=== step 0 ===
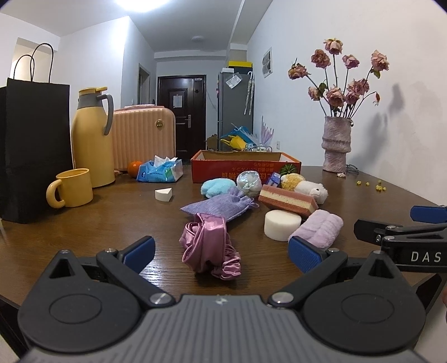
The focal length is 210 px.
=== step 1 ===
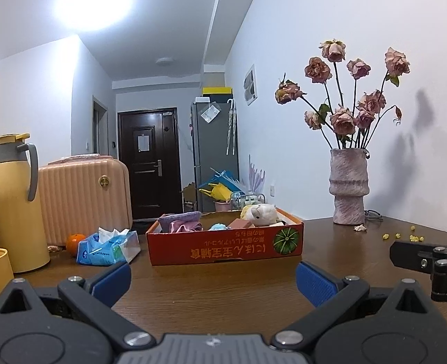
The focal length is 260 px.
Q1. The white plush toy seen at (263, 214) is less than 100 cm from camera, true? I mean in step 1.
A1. Yes

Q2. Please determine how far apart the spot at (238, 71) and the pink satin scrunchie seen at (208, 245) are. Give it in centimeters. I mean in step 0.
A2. Around 339.7 cm.

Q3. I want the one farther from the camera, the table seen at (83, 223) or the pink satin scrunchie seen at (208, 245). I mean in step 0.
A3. The table is further.

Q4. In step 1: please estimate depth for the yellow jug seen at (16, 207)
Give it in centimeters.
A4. Approximately 41.8 cm.

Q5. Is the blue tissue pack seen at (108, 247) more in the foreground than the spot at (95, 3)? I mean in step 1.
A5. Yes

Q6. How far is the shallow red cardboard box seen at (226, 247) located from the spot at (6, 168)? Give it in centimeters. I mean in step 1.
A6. Close to 50.8 cm.

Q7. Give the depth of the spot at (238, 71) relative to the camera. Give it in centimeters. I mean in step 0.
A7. I'd estimate 299.7 cm.

